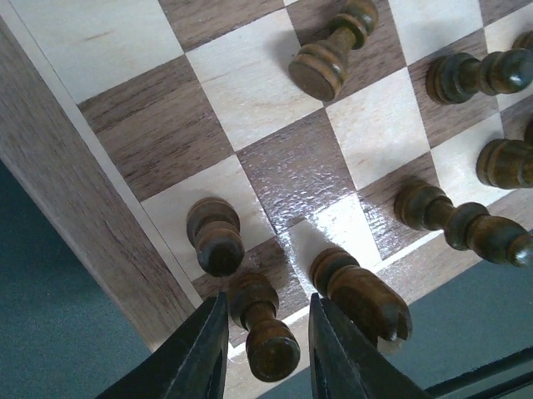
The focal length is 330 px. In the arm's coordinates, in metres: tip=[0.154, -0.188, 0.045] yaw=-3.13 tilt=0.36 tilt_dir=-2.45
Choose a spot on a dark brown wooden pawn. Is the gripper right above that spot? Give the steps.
Dark brown wooden pawn: at (272, 348)
Where the gripper would land: (269, 314)
Offset right in the image: about -0.004 m
Offset up in the image: about 0.001 m
Image right, in the arm's axes = (cos(yaw), sin(yaw)) = (cos(-3.13), sin(-3.13)) = (-1.000, -0.012)
Image up, in the arm's axes = (-sin(yaw), cos(yaw)) = (0.012, -1.000)
Move = offset right * image right + offset up * image up = -0.004 * (-1.000, -0.012) + 0.001 * (0.012, -1.000) = (0.004, -0.001) m
New position = tip + move = (0.154, -0.188) + (0.004, -0.001) = (0.158, -0.189) m
Distance to move = sqrt(0.004^2 + (-0.001)^2) = 0.004 m
Lined up (within 0.02 m)? 0.004 < 0.02, so yes
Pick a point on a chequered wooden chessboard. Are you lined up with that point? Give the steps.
Chequered wooden chessboard: at (180, 85)
Where the gripper would land: (269, 314)
Offset right in the image: about -0.022 m
Offset up in the image: about 0.065 m
Image right, in the arm's axes = (cos(yaw), sin(yaw)) = (cos(-3.13), sin(-3.13)) = (-1.000, -0.012)
Image up, in the arm's axes = (-sin(yaw), cos(yaw)) = (0.012, -1.000)
Move = offset right * image right + offset up * image up = -0.022 * (-1.000, -0.012) + 0.065 * (0.012, -1.000) = (0.023, -0.065) m
New position = tip + move = (0.154, -0.188) + (0.023, -0.065) = (0.177, -0.253) m
Distance to move = sqrt(0.023^2 + (-0.065)^2) = 0.069 m
Lined up (within 0.02 m)? 0.069 >= 0.02, so no
